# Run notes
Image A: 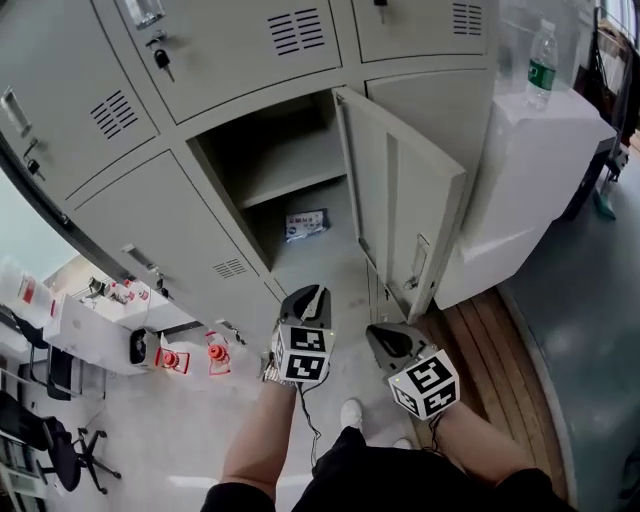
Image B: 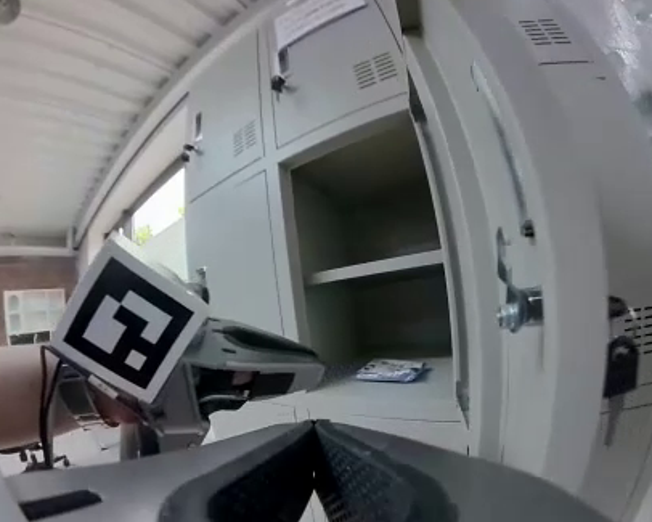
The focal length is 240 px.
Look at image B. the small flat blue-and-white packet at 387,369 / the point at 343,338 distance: 19.2 centimetres
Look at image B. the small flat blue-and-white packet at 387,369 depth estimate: 39.6 centimetres
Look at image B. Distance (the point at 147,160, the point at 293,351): 251.7 centimetres
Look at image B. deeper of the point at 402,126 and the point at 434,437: the point at 402,126
